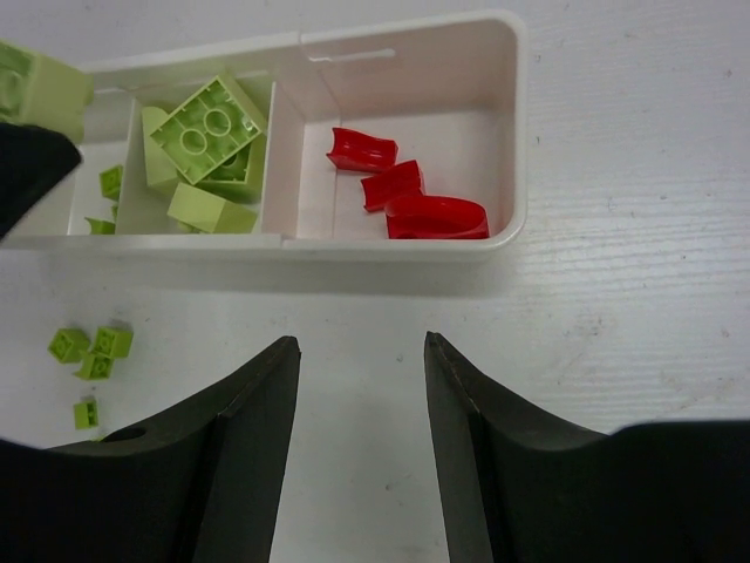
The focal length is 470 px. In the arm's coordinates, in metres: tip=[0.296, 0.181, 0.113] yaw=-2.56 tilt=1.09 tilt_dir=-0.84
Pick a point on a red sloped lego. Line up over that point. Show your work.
Red sloped lego: pixel (358, 151)
Spot straight below the gripper: (418, 356)
Gap right in the picture ≈ -0.024 m
Gap up in the picture ≈ 0.104 m
Picture right, in the arm's axes = (cos(yaw), sin(yaw)) = (cos(-2.56), sin(-2.56)) = (-0.836, -0.549)
Picture up, in the arm's axes = (-sin(yaw), cos(yaw)) = (0.549, -0.836)
Move = gap right × picture right + gap up × picture up = -0.024 × (-0.836, -0.549) + 0.104 × (0.549, -0.836) = (0.077, -0.074) m
New position = tip + move = (0.296, 0.181) + (0.077, -0.074) = (0.373, 0.107) m
Length of the move = √(0.077² + (-0.074)²) = 0.107 m
Lined up before the move (within 0.02 m)? 0.107 ≥ 0.02, so no
